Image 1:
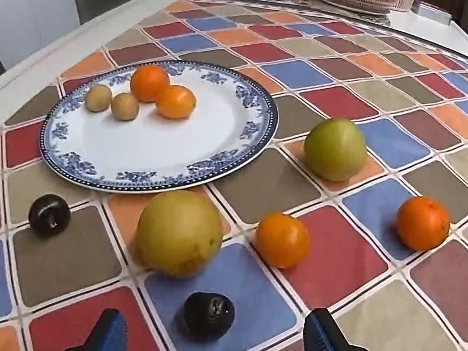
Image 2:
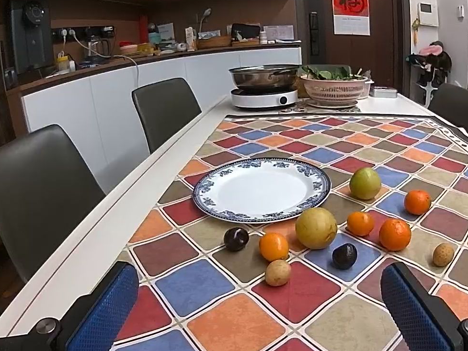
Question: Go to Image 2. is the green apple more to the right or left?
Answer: right

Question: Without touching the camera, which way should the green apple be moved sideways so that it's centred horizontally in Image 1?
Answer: left

